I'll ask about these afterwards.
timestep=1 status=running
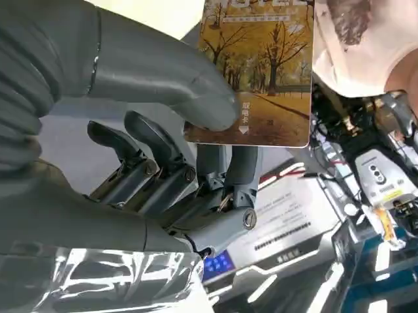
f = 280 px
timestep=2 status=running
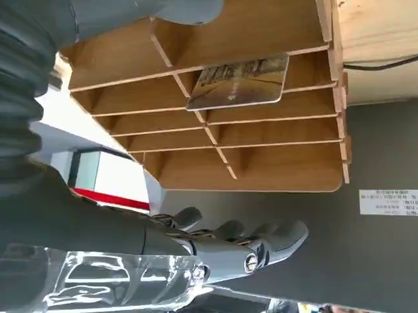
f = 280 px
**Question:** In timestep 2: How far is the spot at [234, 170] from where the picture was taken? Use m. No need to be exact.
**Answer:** 0.3 meters.

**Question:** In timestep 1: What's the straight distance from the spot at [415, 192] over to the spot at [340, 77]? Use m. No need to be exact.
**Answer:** 1.2 meters.

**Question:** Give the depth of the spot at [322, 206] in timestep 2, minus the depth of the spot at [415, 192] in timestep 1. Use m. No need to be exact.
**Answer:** -1.2 meters.

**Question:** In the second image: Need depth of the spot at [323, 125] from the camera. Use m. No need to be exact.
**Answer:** 0.2 meters.

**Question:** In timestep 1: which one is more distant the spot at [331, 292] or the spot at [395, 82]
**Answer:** The spot at [331, 292].

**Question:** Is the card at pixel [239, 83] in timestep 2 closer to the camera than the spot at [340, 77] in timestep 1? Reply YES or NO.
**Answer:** YES.

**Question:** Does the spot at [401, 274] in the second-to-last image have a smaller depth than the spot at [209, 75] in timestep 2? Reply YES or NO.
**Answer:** NO.

